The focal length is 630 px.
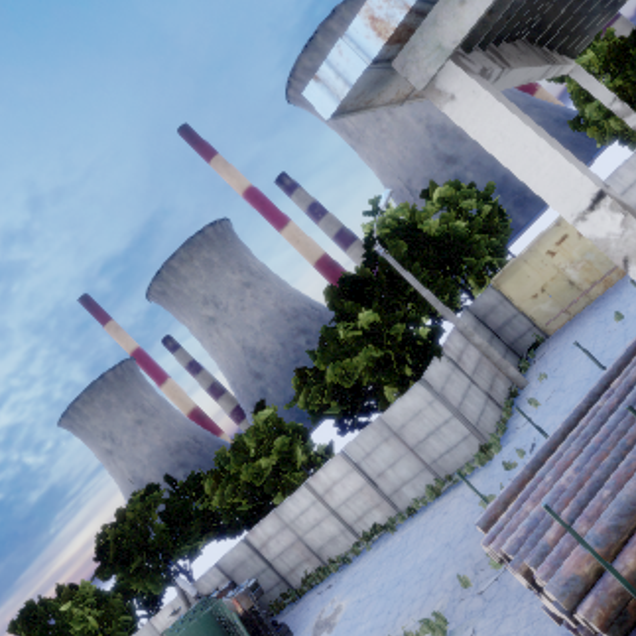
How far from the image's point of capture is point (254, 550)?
32909 millimetres

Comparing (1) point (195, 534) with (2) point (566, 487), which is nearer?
(2) point (566, 487)

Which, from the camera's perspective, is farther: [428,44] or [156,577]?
[156,577]

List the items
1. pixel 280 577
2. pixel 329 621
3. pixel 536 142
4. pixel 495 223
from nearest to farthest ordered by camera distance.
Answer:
pixel 536 142, pixel 329 621, pixel 280 577, pixel 495 223

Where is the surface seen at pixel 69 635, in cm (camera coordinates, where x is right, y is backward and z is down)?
(-1942, -4984, 2455)

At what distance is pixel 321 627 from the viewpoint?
25.2m

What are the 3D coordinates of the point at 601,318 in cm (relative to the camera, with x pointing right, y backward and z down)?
(1186, -2718, -10)

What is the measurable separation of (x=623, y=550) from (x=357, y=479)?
22.3 metres

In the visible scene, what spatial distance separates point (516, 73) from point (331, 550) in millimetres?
27573

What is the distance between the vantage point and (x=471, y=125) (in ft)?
14.8

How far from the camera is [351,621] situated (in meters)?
23.0

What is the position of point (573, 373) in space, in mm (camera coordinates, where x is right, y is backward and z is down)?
(9618, -24515, 1988)

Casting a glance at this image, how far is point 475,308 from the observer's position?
32.7m

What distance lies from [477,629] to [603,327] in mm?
14592

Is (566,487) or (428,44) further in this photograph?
(566,487)

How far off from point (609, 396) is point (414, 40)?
7.15m

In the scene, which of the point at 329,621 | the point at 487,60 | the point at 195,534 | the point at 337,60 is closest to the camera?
the point at 337,60

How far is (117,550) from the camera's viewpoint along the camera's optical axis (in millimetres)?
39544

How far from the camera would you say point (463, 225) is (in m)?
36.3

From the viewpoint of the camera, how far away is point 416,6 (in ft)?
12.5

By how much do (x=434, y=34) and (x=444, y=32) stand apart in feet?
0.22

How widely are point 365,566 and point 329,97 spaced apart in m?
25.5

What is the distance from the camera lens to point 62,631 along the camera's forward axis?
4890 centimetres
